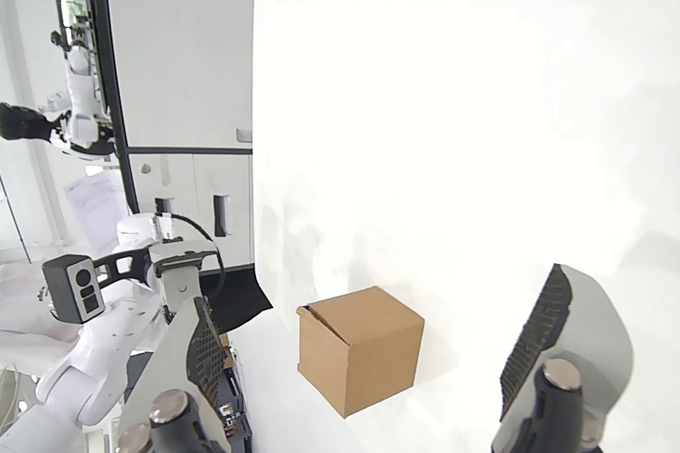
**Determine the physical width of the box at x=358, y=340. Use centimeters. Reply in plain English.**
The breadth of the box at x=358, y=340 is about 12.8 centimetres.

